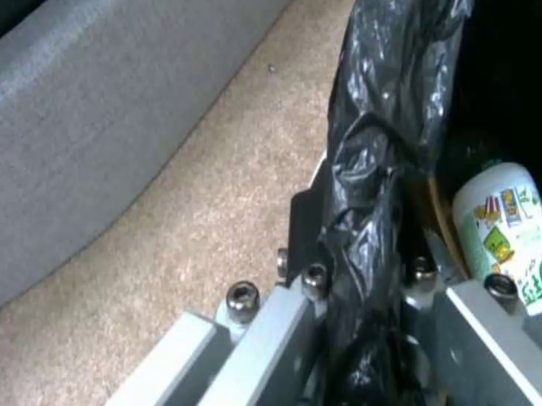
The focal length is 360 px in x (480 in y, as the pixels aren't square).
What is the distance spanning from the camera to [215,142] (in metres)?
0.46

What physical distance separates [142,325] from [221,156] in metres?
0.17

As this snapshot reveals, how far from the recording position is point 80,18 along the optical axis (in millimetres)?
340

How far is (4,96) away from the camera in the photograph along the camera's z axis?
330 millimetres

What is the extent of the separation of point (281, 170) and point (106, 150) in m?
0.20

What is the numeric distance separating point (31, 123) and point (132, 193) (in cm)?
12.8

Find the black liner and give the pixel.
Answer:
[369,144]

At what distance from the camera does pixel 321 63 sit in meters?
0.48

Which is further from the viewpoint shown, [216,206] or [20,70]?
[216,206]

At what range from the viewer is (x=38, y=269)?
1.457ft

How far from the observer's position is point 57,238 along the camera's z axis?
434 mm

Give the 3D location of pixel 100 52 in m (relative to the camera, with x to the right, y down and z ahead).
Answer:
(-0.167, -0.112, 0.361)

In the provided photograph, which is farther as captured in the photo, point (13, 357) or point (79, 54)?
point (13, 357)

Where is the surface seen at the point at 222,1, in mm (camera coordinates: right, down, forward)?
(-57, -182, 431)

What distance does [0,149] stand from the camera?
1.146ft

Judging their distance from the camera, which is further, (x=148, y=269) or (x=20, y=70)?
(x=148, y=269)

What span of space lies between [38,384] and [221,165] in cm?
26.6

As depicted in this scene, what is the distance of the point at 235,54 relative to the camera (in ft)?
1.56
